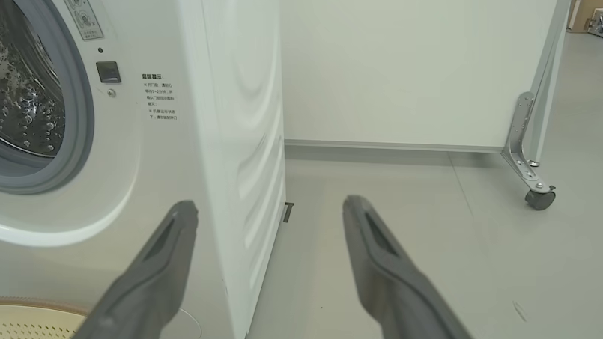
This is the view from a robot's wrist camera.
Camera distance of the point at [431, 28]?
The camera is 88.1 centimetres from the point at [431, 28].

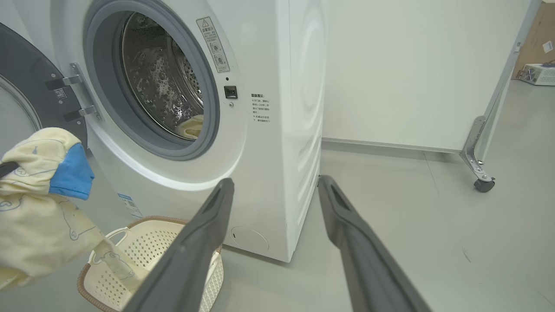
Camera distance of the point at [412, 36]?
The camera is 73.1 centimetres from the point at [412, 36].

